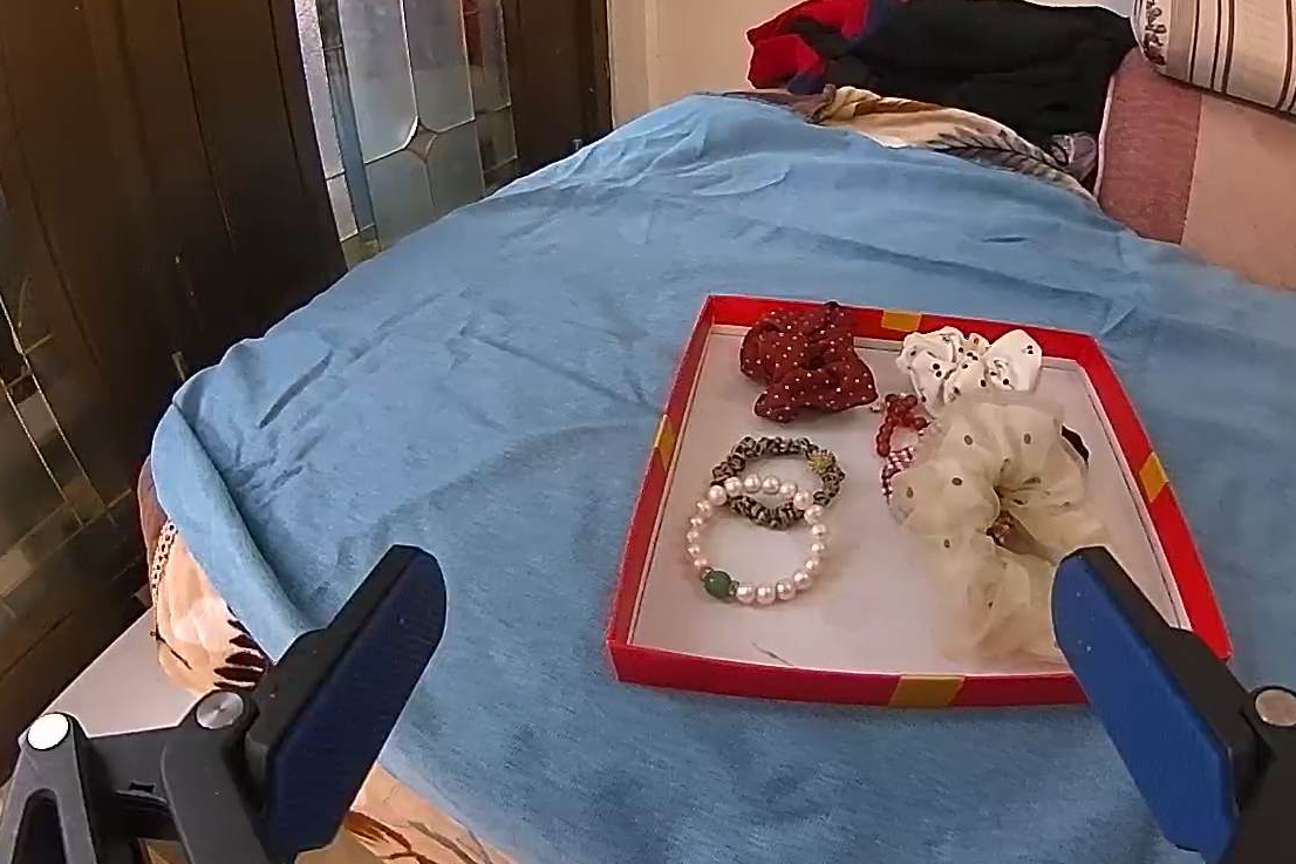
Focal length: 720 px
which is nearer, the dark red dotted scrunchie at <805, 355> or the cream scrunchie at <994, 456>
cream scrunchie
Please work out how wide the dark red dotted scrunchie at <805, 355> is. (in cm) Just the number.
6.5
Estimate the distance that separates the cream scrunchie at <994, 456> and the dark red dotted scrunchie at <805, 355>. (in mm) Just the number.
137
